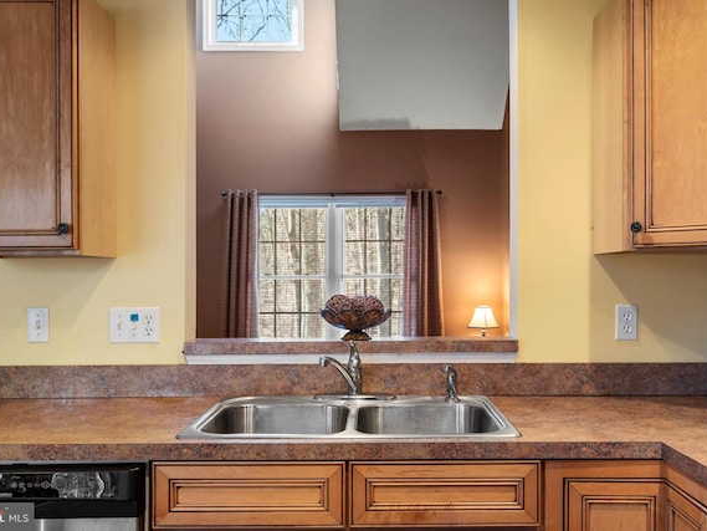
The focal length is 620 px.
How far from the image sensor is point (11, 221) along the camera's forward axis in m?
1.67

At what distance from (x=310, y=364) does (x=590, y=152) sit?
3.68 feet

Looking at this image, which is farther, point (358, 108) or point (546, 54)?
point (358, 108)

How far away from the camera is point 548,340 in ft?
6.57

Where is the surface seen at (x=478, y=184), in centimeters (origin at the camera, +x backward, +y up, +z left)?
(-512, 66, -102)

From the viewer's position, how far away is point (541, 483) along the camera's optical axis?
4.74 ft

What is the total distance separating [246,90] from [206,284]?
1.63 meters

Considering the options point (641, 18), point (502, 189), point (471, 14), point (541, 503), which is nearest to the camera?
point (541, 503)

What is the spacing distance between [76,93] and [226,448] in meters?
1.04

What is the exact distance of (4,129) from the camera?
1674mm

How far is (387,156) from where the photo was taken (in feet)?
16.8

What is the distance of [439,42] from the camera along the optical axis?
436 centimetres

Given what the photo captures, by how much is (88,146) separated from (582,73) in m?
1.53

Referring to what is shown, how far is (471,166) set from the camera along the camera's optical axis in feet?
16.8

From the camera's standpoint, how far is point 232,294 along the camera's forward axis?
4988 millimetres

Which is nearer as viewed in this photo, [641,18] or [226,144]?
[641,18]

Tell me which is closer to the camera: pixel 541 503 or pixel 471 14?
pixel 541 503

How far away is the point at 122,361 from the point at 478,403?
1.11 metres

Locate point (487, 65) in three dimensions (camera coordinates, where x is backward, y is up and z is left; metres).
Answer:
(-4.48, 1.43, -0.96)

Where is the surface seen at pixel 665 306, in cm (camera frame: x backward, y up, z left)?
(-200, -13, -99)

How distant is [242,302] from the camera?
16.4 ft

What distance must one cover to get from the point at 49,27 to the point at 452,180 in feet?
12.5

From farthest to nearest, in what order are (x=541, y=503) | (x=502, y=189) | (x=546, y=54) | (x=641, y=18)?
(x=502, y=189) > (x=546, y=54) > (x=641, y=18) > (x=541, y=503)
